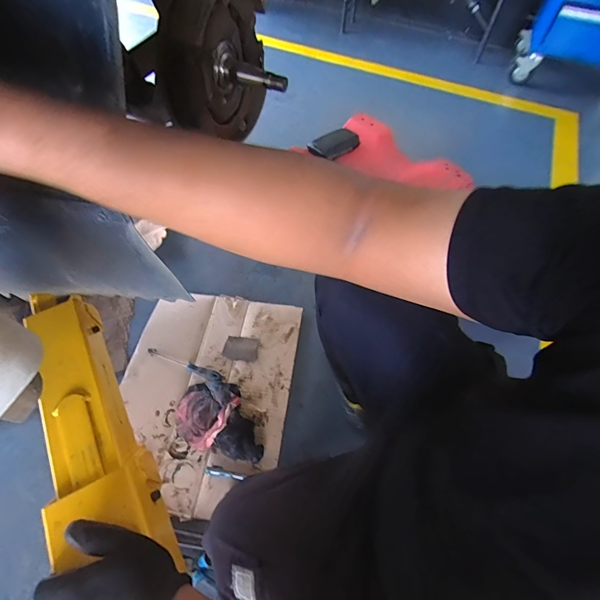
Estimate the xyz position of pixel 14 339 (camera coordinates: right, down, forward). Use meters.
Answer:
(-0.231, 0.032, 0.273)

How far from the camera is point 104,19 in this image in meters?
0.256

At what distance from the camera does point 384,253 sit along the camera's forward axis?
0.837 ft

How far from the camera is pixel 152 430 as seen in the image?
827 millimetres

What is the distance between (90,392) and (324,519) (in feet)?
1.250

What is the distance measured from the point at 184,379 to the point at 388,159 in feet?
3.643

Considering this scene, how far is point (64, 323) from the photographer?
523 millimetres

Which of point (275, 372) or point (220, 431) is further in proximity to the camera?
point (275, 372)

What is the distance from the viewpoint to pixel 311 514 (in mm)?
498

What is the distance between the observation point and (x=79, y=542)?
0.341 m

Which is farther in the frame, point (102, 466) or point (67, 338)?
point (67, 338)

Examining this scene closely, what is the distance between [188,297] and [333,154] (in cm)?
104.9

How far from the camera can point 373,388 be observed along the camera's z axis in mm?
529

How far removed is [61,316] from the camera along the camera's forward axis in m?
0.528

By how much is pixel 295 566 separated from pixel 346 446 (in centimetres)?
38.9

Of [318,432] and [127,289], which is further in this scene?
[318,432]

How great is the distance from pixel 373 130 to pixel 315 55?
1030 millimetres

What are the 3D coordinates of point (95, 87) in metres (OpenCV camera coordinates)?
(-0.171, -0.178, 0.282)

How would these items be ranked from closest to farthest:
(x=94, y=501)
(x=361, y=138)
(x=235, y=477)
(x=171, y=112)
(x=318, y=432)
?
(x=94, y=501), (x=171, y=112), (x=235, y=477), (x=318, y=432), (x=361, y=138)

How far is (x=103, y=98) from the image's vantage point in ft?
0.937

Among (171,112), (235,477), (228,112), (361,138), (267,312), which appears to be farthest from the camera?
(361,138)

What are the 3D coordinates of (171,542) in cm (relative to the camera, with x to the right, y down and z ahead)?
(-16.2, 30.5, 42.1)

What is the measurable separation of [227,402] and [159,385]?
0.191m
